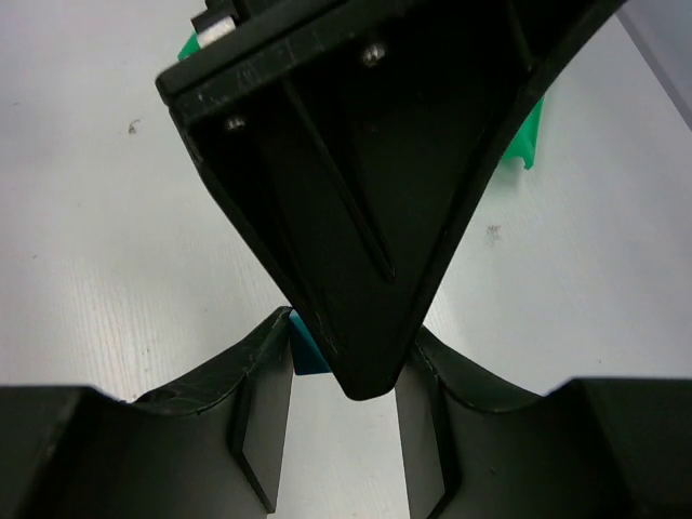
<question>Which has more distance from the camera: point (21, 244) or point (250, 87)?</question>
<answer>point (21, 244)</answer>
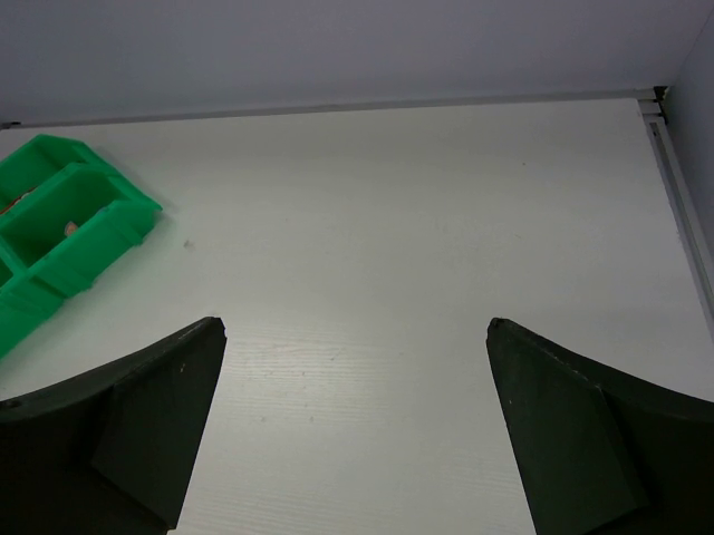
<question>Which has more distance from the camera: point (87, 54) or point (635, 448)?</question>
<answer>point (87, 54)</answer>
